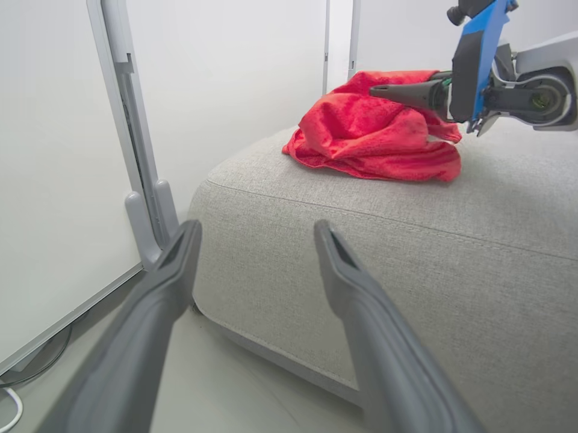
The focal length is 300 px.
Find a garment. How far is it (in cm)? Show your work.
Position in the image: (361, 136)
Endpoints: (299, 123), (456, 126)
Span in pixels = sqrt((456 - 299)^2 + (126 - 123)^2) = 157 px
Physical span: about 18.8 cm
Distance = focal length * physical span / span in pixels = 300 * 18.8 / 157 = 35.9 cm
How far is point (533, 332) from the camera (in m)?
0.228
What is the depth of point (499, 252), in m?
0.241
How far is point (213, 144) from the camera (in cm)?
81.5
